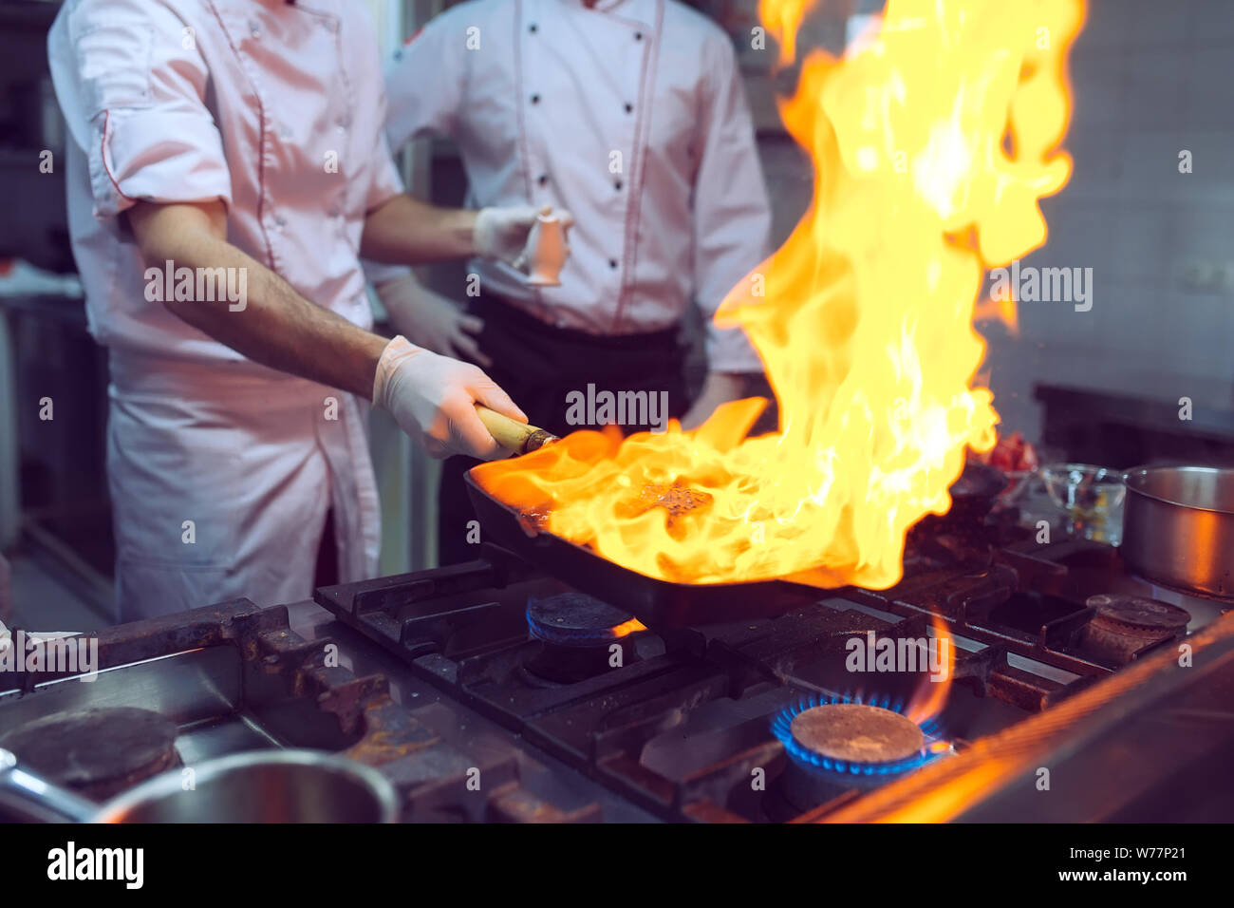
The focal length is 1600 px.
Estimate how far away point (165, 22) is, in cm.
149.1
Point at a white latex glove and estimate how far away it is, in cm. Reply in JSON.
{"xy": [439, 401], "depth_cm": 130.6}
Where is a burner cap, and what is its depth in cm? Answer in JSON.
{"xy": [856, 732], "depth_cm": 104.1}
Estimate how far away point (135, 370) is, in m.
1.657
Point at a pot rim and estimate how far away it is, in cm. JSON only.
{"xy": [255, 759], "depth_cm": 86.7}
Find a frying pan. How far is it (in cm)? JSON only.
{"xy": [653, 590], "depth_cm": 104.6}
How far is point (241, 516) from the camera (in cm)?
166.5
